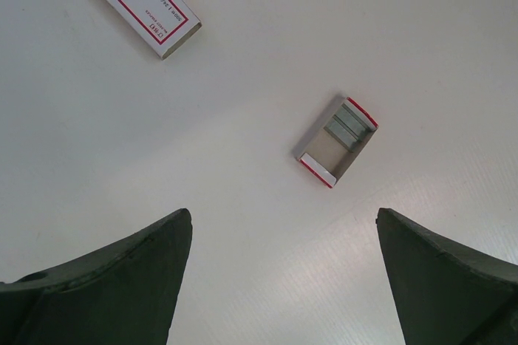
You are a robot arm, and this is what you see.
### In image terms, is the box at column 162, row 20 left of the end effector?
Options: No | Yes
Yes

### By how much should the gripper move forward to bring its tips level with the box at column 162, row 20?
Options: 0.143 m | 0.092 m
0.143 m

